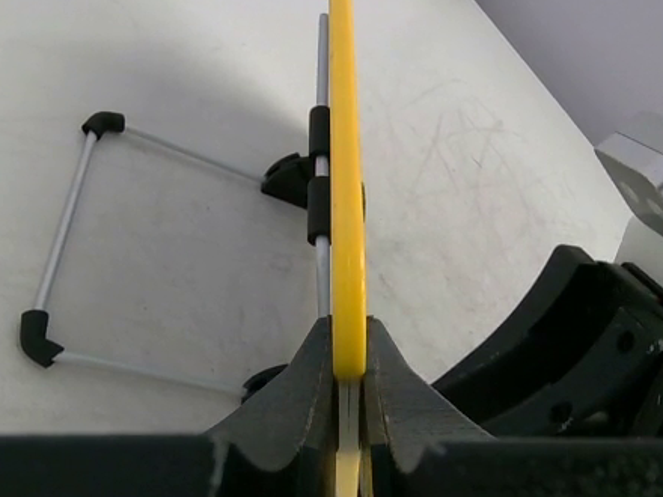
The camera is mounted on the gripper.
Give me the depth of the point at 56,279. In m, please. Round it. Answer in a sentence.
Its depth is about 0.28 m.
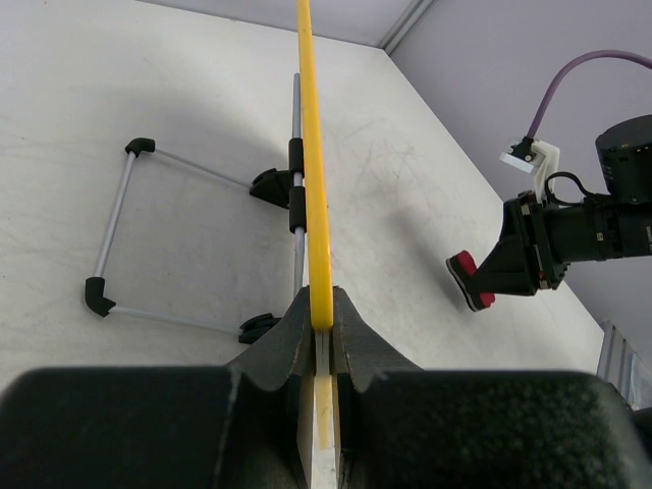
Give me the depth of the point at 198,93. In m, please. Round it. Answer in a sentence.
Its depth is about 0.42 m.
